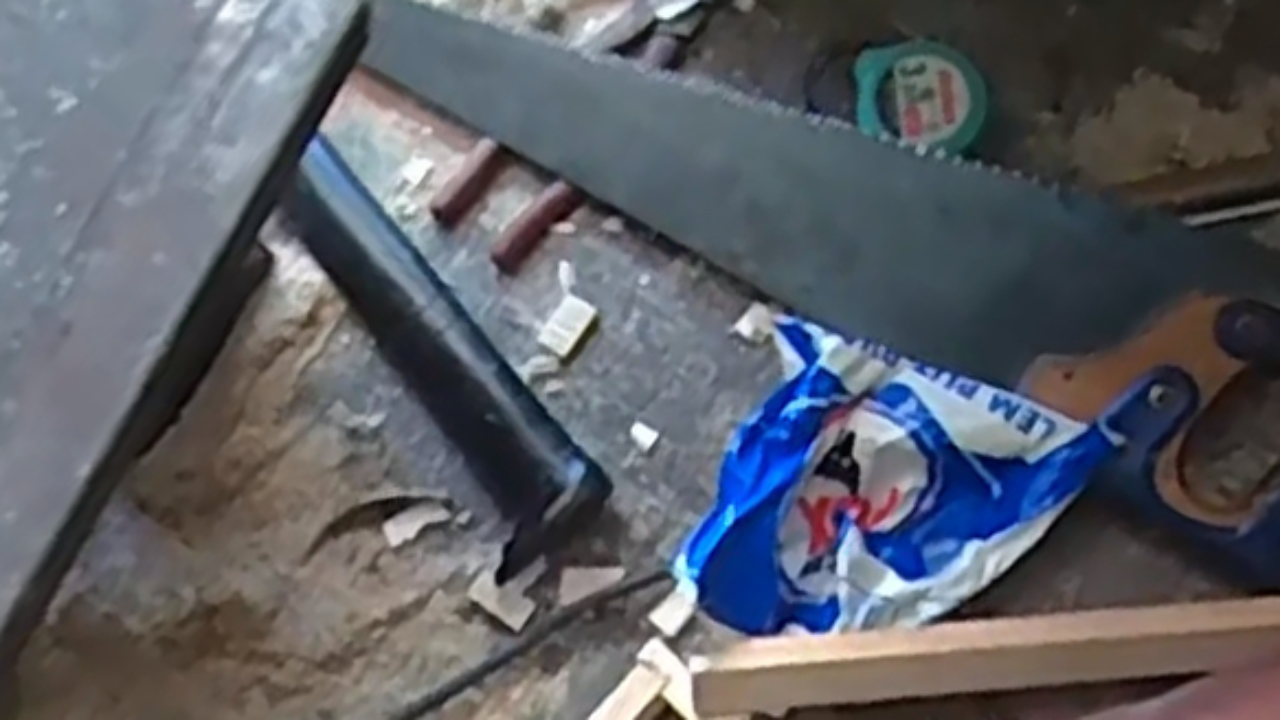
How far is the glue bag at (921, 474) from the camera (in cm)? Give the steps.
Edge pixels: (773, 317), (1113, 456)
Physical span ~ 14.1 cm
Span in the image = sqrt((1113 - 773)**2 + (456 - 317)**2) = 367 px
Focal length ~ 1470 px
Distance from the camera = focal length * physical span / span in the image = 1470 * 14.1 / 367 = 56.5 cm
